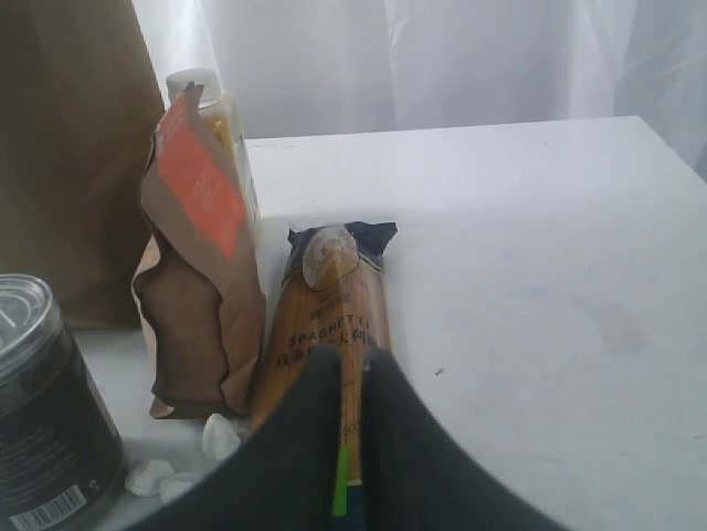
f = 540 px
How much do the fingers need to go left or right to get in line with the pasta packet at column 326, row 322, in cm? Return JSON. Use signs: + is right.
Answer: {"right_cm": -1.4}
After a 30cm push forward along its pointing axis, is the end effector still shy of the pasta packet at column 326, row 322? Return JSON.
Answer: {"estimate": false}
